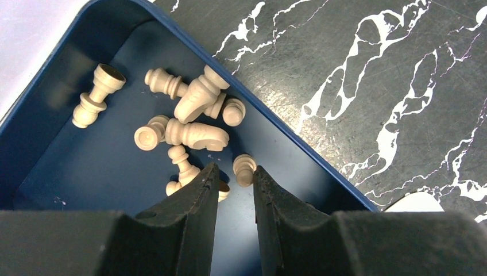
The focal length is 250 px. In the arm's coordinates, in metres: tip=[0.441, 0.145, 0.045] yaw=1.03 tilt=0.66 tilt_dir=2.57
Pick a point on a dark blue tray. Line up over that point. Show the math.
Dark blue tray: pixel (73, 169)
Where the gripper would land: (234, 163)
Offset right in the picture ≈ -0.113 m
Offset up in the picture ≈ -0.007 m
Picture right, in the arm's axes = (cos(yaw), sin(yaw)) = (cos(1.03), sin(1.03)) = (0.515, 0.857)
Picture up, in the arm's axes = (-sin(yaw), cos(yaw)) = (-0.857, 0.515)
Move = offset right × picture right + offset up × picture up = -0.113 × (0.515, 0.857) + (-0.007) × (-0.857, 0.515) = (-0.052, -0.100) m
Target = tip + move = (0.441, 0.145) + (-0.052, -0.100) = (0.389, 0.045) m
Distance to move = √((-0.052)² + (-0.100)²) = 0.113 m
Already lined up (within 0.02 m)? 0.113 ≥ 0.02, so no
